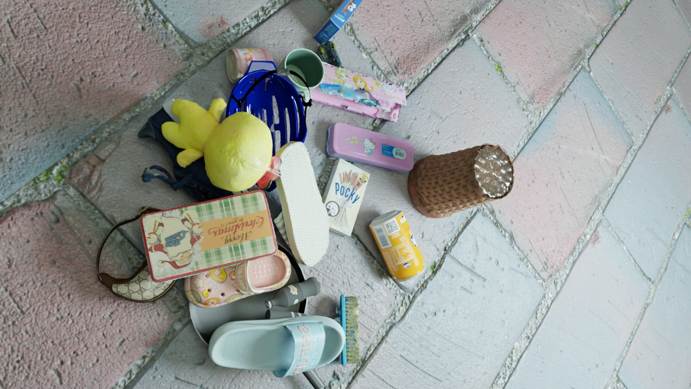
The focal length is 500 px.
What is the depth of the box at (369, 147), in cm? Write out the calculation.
Opposite edges: (327, 138), (413, 157)
Actual size across the line of sight ≈ 19.7 cm
Apparent size = √((413 - 327)² + (157 - 138)²) = 88 px
Depth = focal length · actual size / apparent size = 500 · 19.7 / 88 = 111.9 cm
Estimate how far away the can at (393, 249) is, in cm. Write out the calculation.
Opposite edges: (383, 213), (412, 278)
Actual size across the line of sight ≈ 15.3 cm
Apparent size = √((412 - 383)² + (278 - 213)²) = 71 px
Depth = focal length · actual size / apparent size = 500 · 15.3 / 71 = 107.7 cm
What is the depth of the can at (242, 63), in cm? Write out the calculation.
Opposite edges: (227, 75), (268, 50)
Actual size across the line of sight ≈ 9.5 cm
Apparent size = √((268 - 227)² + (75 - 50)²) = 48 px
Depth = focal length · actual size / apparent size = 500 · 9.5 / 48 = 99.0 cm
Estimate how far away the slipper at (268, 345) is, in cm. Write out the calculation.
Opposite edges: (208, 353), (344, 342)
Actual size across the line of sight ≈ 24.0 cm
Apparent size = √((344 - 208)² + (353 - 342)²) = 136 px
Depth = focal length · actual size / apparent size = 500 · 24.0 / 136 = 88.2 cm
